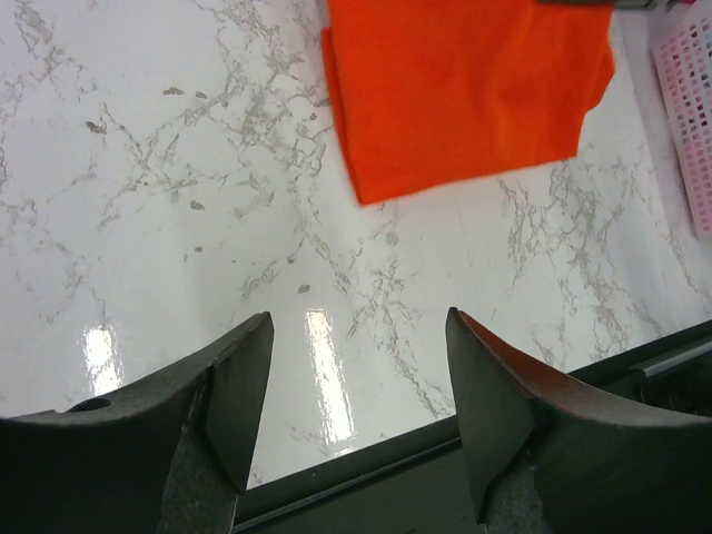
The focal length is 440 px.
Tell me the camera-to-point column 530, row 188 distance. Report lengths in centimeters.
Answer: 46.5 centimetres.
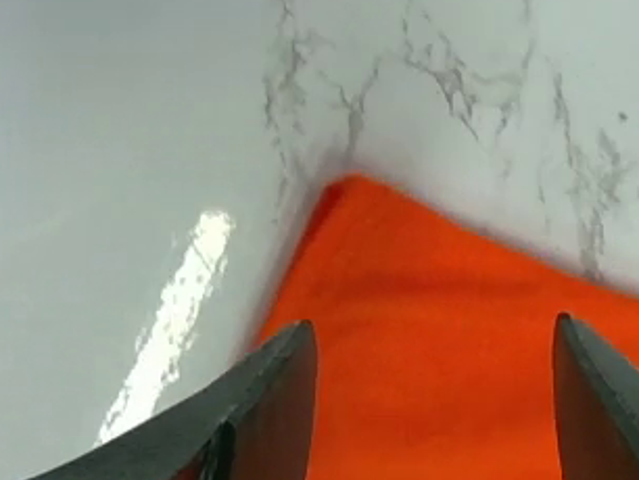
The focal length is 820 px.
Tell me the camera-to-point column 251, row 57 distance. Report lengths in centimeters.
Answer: 20.8 centimetres.
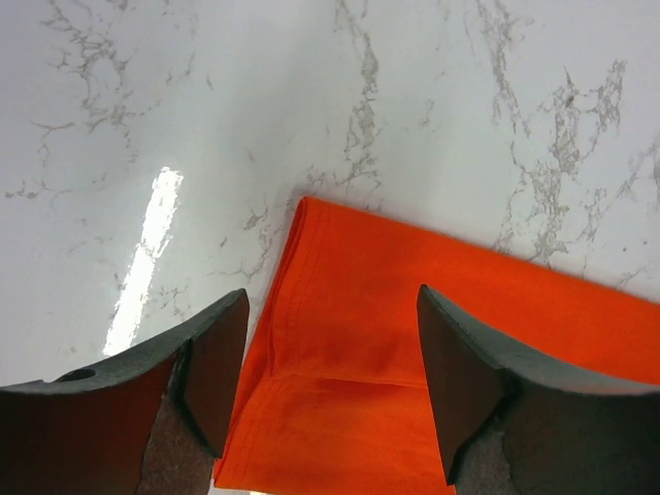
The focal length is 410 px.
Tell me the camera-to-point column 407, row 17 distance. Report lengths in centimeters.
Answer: 25.1 centimetres.
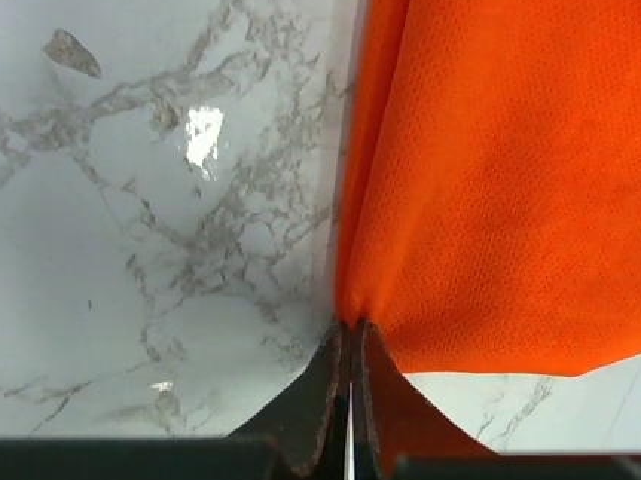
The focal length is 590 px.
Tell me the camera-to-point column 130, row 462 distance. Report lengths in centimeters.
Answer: 3.4 centimetres.
